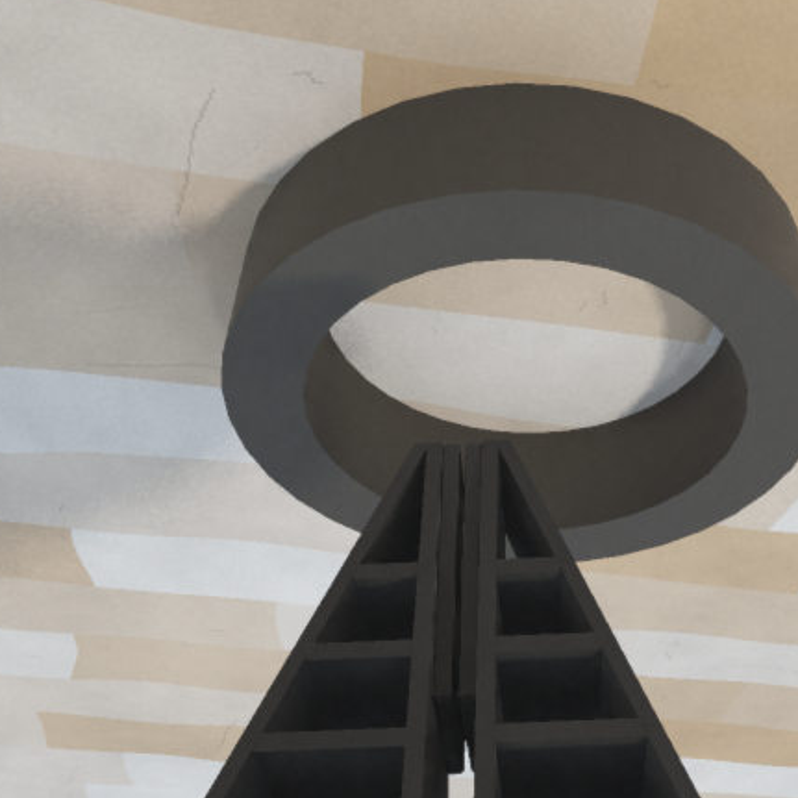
How far must I translate sideways so my jaws align with the roll of tape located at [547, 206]?
Right by 0.4 inches
Give the distance from the end effector fingertips to pixel [12, 578].
A) 4.4 inches
B) 7.8 inches
B
Robot, how far forward along the gripper's axis is the roll of tape from your fingertips?
A) 1.6 inches
B) 0.8 inches
C) 0.4 inches
A
